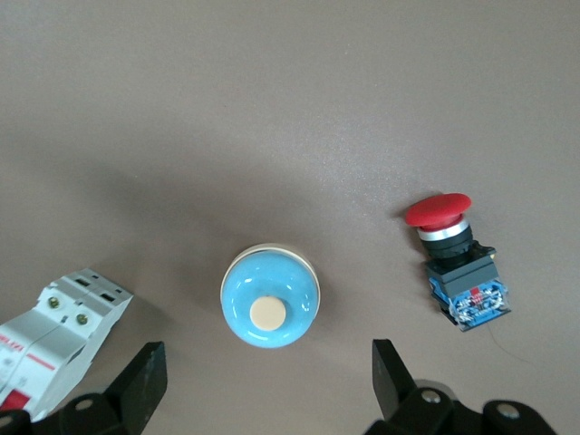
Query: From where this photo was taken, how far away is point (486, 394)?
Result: 244mm.
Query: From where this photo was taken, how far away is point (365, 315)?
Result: 236mm.
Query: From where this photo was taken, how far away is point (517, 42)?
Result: 216mm.
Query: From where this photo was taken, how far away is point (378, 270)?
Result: 233mm.
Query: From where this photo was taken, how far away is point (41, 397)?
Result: 172mm.
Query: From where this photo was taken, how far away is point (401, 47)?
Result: 216mm.
